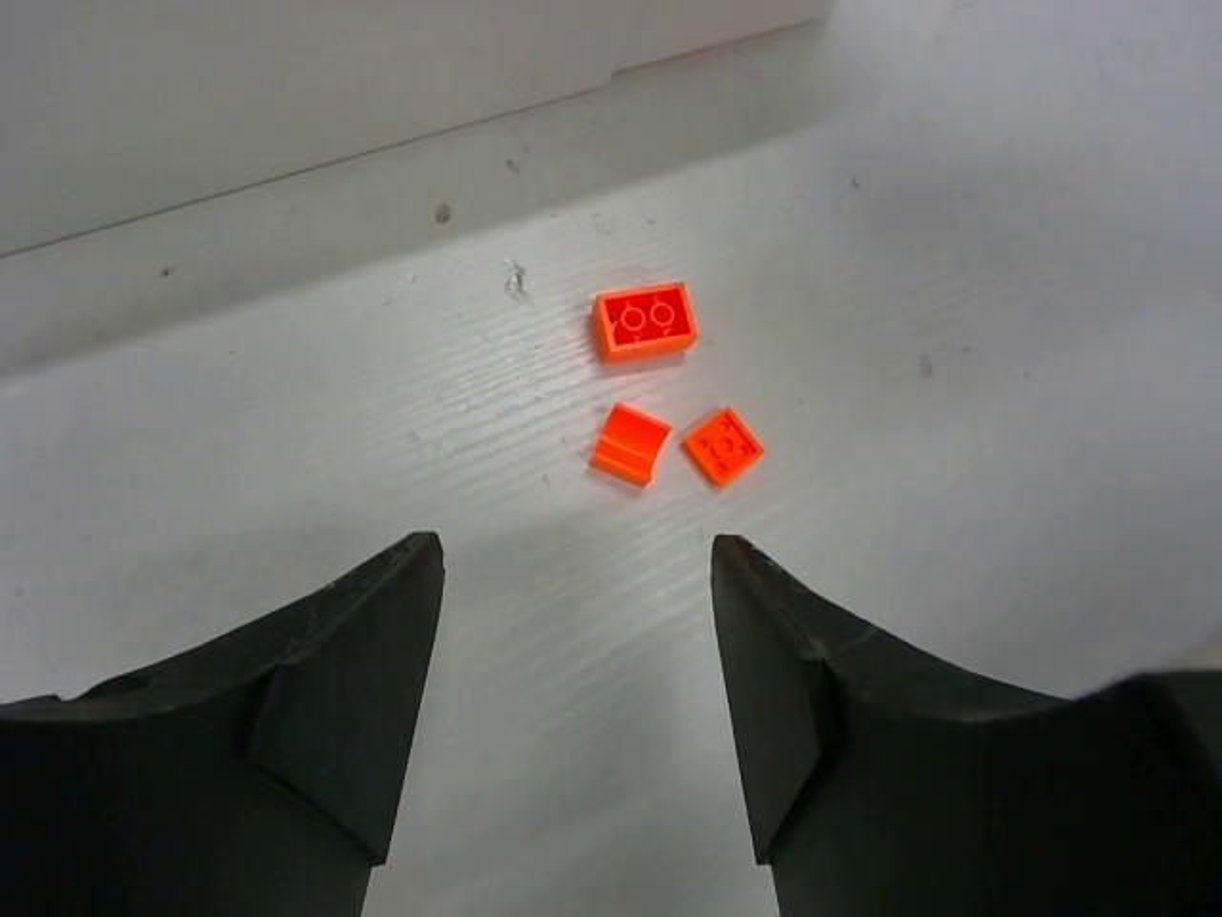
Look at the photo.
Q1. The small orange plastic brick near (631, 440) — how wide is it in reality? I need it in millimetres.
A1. 15 mm

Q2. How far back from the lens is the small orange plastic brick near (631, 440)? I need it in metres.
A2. 0.192 m

